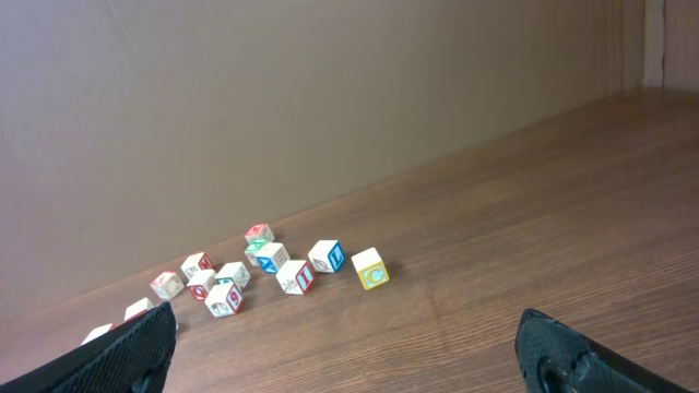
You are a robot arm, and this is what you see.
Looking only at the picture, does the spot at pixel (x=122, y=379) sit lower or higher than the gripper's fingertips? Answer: Lower.
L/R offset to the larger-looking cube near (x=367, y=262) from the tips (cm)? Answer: Right: 2.1 centimetres.
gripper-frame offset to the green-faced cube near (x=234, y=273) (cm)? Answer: Left: 15.3 centimetres; down: 22.2 centimetres; forward: 31.7 centimetres.
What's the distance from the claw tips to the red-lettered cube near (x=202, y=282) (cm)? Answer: 44.7 centimetres.
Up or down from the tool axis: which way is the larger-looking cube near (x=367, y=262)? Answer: Down.
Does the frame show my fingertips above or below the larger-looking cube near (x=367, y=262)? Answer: Below.
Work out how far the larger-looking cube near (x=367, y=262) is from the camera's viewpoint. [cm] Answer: 38.7 centimetres.
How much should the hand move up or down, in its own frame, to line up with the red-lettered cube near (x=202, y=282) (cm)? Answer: Down: 23.9 centimetres.
